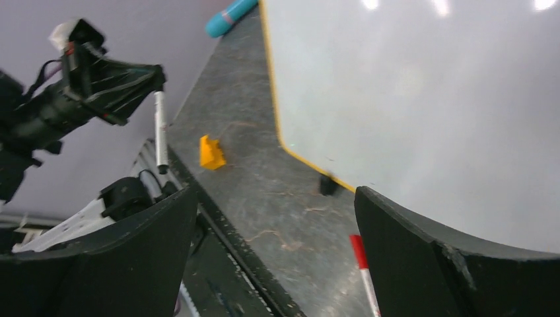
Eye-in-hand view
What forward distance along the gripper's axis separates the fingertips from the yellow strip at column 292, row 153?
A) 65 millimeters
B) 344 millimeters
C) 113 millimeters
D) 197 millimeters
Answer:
D) 197 millimeters
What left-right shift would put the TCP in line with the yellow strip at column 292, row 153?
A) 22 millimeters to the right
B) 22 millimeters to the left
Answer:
A) 22 millimeters to the right
